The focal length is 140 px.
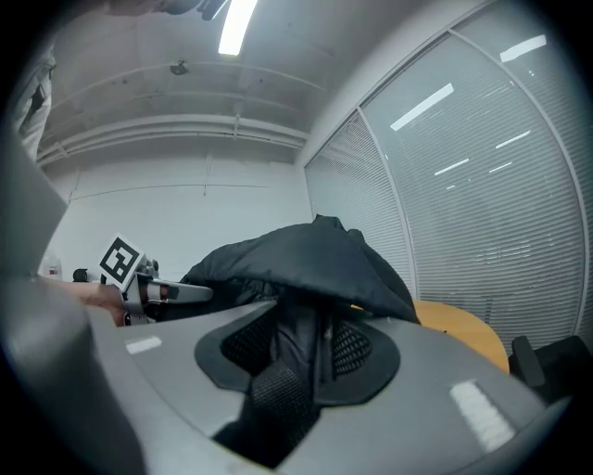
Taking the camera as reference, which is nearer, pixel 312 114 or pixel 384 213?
pixel 384 213

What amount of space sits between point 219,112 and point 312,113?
1337 mm

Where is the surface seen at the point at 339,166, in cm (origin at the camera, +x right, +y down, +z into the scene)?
(41.4, -69.2, 132.6)

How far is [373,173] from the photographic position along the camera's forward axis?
3.262 ft

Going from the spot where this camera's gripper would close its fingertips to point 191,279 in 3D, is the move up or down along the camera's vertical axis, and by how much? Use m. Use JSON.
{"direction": "down", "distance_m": 0.028}

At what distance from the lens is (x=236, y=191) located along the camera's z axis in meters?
1.710

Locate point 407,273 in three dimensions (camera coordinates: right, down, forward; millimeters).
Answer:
(737, 270, 797)

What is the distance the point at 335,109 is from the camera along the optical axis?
123.1 cm

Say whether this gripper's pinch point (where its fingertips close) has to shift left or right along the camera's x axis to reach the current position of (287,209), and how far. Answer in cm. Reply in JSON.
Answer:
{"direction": "left", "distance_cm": 15.9}

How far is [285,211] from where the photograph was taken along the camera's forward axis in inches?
76.51

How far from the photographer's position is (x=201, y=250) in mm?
1387

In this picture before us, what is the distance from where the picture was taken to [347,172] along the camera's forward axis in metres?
1.238

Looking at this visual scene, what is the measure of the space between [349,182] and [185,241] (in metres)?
1.854

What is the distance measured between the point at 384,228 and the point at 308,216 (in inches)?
43.35

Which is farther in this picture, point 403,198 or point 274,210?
point 274,210

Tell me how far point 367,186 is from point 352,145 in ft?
1.478

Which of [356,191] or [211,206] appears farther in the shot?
[211,206]

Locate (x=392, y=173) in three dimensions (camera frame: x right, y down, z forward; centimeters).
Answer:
(67.3, -43.9, 85.4)

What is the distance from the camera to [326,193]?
154.4cm

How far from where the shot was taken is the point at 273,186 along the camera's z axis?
1.954 metres

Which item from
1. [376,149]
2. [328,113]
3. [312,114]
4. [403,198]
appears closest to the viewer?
[403,198]

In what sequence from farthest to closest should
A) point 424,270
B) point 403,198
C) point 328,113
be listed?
point 328,113 → point 403,198 → point 424,270

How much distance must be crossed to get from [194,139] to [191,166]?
1.674ft

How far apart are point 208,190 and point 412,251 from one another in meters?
2.160

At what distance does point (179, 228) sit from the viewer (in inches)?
51.67

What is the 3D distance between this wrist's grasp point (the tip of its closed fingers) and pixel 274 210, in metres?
1.846

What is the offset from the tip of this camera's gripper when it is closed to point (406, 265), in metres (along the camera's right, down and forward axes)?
(0.737, 0.166, 0.699)
